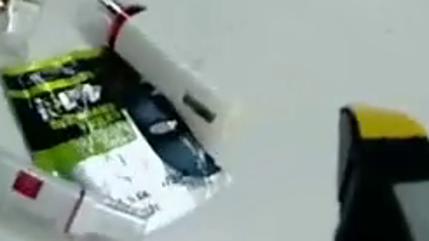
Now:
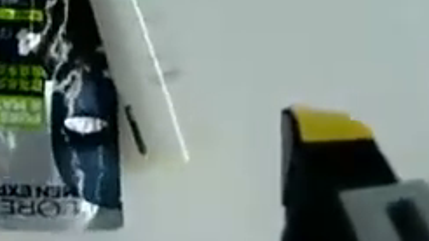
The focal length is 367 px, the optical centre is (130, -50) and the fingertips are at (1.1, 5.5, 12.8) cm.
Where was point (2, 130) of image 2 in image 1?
[112, 153]
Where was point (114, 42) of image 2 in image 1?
[149, 70]
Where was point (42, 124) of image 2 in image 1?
[136, 138]
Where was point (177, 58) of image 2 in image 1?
[195, 55]
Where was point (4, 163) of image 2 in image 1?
[127, 175]
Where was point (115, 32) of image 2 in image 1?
[147, 63]
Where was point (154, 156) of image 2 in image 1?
[218, 118]
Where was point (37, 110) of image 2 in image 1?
[127, 131]
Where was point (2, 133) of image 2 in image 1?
[114, 155]
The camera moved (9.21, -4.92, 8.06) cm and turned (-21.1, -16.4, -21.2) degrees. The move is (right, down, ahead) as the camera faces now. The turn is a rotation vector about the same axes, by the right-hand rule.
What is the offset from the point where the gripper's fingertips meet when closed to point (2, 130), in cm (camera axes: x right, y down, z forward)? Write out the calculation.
In image 1: (112, 153)
Lens distortion: significant, but it mostly cancels in the depth
With the camera's turn undone = (112, 153) rotated by (21.1, 16.4, 21.2) degrees = (172, 4)
Disparity in x = 172 − 2 = 170 px
Pixels from centre = 172 − 130 = 42 px
Depth = (focal length × move right − pixels from centre × move ahead) ÷ disparity = (367 × 9.21 − 42 × 8.06) ÷ 170 = (3380.07 − 338.52) ÷ 170 = 3041.55 ÷ 170 = 17.9 cm
Right of the camera ≈ -7.2 cm
Down from the camera ≈ 10.1 cm
Offset = (right, down, depth) − fingertips = (-7.2, 10.1, 17.9) − (1.1, 5.5, 12.8) = (-8.3, 4.6, 5.1) cm
Would closing now pinch that exact spot? no
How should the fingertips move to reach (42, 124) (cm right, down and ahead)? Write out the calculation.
In image 1: (136, 138)
Lens distortion: significant, but it mostly cancels in the depth
With the camera's turn undone = (136, 138) rotated by (21.1, 16.4, 21.2) degrees = (196, 2)
Disparity in x = 196 − 42 = 154 px
Pixels from centre = 196 − 130 = 66 px
Depth = (focal length × move right − pixels from centre × move ahead) ÷ disparity = (367 × 9.21 − 66 × 8.06) ÷ 154 = (3380.07 − 531.96) ÷ 154 = 2848.11 ÷ 154 = 18.5 cm
Right of the camera ≈ -4.9 cm
Down from the camera ≈ 9.8 cm
Offset = (right, down, depth) − fingertips = (-4.9, 9.8, 18.5) − (1.1, 5.5, 12.8) = (-6.0, 4.3, 5.7) cm
Would closing now pinch that exact spot? no
